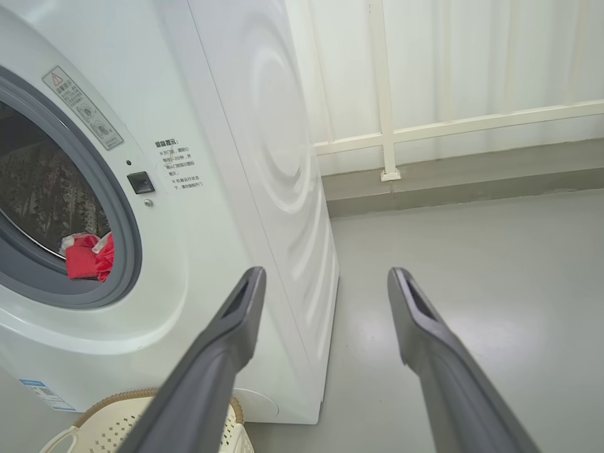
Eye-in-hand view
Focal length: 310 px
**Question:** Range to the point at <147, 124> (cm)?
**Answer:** 27.9

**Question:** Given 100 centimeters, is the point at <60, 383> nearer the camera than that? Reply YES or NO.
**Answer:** YES.

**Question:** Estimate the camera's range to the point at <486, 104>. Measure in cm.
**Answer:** 111.1

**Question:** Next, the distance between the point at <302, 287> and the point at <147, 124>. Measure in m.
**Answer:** 0.321

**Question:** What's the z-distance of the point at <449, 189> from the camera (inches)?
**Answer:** 41.9

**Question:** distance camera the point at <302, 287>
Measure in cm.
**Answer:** 50.2

